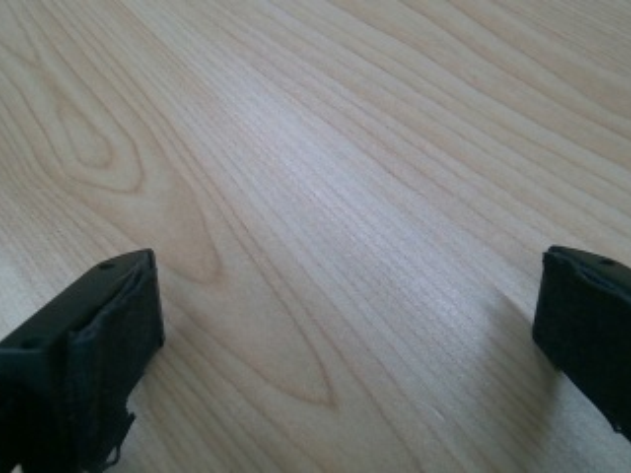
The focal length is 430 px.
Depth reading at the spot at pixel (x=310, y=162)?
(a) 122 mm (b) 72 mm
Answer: (a) 122 mm
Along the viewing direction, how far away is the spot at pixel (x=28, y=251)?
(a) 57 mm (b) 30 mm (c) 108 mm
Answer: (c) 108 mm
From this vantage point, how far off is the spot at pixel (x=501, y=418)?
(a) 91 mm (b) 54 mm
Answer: (a) 91 mm
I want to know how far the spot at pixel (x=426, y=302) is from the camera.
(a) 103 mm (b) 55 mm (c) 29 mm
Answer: (a) 103 mm
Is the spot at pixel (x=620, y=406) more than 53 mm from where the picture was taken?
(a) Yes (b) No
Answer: (a) Yes
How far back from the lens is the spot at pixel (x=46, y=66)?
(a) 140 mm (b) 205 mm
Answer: (a) 140 mm
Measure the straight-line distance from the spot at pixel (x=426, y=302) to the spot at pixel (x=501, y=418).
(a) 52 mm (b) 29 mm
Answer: (b) 29 mm
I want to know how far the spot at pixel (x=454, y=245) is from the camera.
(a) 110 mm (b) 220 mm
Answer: (a) 110 mm
